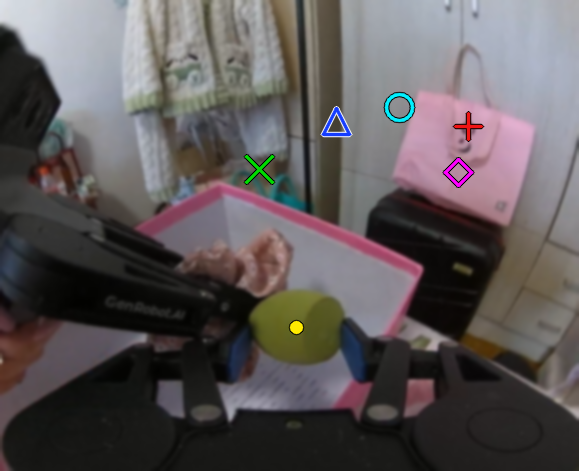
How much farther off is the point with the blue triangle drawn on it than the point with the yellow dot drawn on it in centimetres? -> About 97.9 centimetres.
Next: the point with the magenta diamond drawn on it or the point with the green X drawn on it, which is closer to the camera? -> The point with the magenta diamond drawn on it.
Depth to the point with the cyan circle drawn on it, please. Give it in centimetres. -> About 74.9 centimetres.
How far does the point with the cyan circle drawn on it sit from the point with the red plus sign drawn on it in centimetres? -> About 22.6 centimetres.
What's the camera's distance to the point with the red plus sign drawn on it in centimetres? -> About 57.9 centimetres.
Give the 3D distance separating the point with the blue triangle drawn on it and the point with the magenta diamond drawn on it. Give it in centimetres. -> About 60.4 centimetres.
